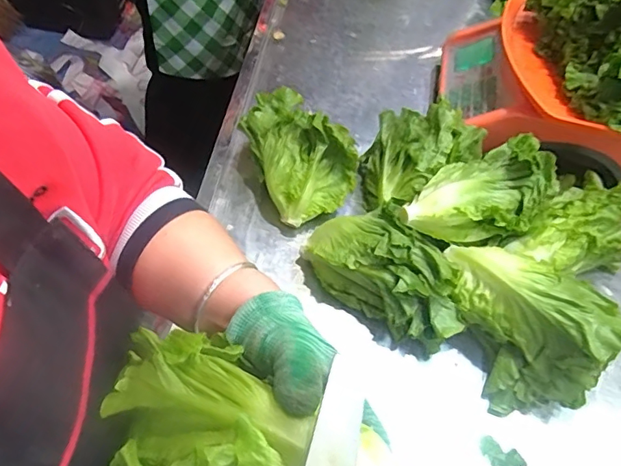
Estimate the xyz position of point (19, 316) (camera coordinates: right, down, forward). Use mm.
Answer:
(-129, 37, 210)

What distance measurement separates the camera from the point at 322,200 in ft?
1.92

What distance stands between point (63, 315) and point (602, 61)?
59.6cm

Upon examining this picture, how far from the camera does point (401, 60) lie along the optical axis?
821 mm

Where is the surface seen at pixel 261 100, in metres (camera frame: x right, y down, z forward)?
(-0.060, -0.160, 0.602)

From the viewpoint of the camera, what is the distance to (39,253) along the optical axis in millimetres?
226

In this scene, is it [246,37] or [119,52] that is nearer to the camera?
[246,37]

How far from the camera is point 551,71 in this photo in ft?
2.08

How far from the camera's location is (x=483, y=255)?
1.670ft

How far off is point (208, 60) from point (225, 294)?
0.89 metres

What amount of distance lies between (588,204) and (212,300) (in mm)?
462

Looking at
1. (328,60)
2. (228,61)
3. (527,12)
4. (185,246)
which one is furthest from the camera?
(228,61)

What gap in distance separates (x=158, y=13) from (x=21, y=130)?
931 millimetres

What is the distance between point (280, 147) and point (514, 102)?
0.998 ft

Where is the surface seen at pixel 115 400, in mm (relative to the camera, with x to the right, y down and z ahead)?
(-98, 84, 241)

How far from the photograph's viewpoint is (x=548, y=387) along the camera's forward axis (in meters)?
0.48

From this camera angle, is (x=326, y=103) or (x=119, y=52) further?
(x=119, y=52)

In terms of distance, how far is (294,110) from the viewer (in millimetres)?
589

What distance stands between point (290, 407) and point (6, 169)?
0.548 ft

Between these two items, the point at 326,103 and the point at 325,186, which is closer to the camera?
the point at 325,186

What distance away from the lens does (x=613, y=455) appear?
0.50 metres

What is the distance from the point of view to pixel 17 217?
217 mm

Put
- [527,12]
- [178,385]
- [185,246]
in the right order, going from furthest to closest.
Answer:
[527,12], [185,246], [178,385]
